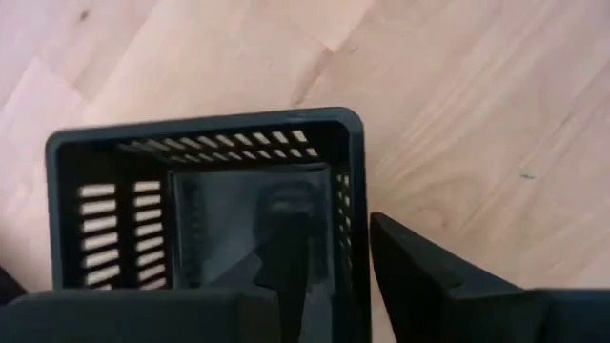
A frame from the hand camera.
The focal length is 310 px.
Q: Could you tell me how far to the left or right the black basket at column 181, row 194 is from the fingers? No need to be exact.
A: 8 cm to the left, approximately.
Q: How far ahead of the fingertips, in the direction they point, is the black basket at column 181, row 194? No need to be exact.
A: About 5 cm, forward only.
